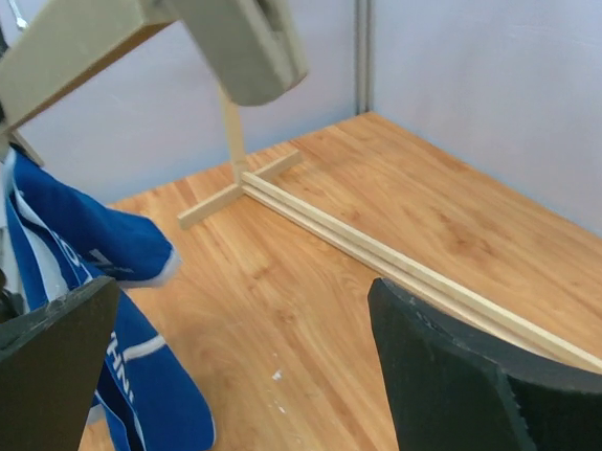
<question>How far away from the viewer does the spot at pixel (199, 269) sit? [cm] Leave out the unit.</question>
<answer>65.1</answer>
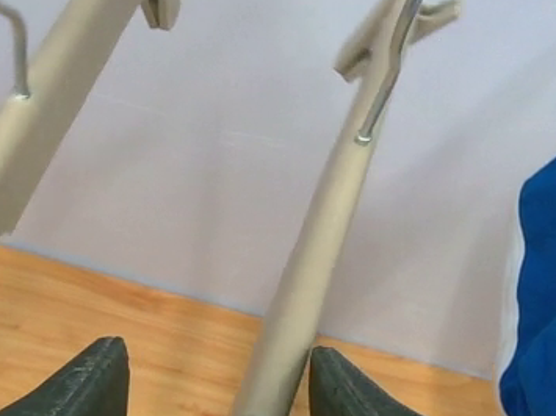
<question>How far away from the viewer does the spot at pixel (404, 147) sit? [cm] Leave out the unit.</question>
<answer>57.1</answer>
